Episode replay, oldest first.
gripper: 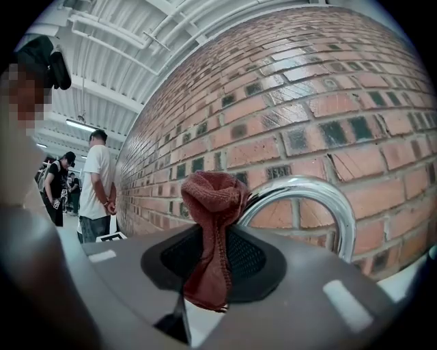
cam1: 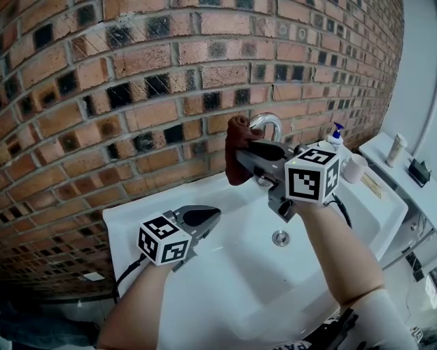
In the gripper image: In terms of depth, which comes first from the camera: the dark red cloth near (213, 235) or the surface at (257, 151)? dark red cloth near (213, 235)
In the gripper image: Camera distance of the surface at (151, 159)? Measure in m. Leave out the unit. 0.529
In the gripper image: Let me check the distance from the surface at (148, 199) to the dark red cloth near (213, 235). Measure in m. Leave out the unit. 0.519
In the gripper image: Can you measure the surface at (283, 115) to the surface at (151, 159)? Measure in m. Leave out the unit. 0.628
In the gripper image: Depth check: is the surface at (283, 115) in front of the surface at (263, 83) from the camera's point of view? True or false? True.
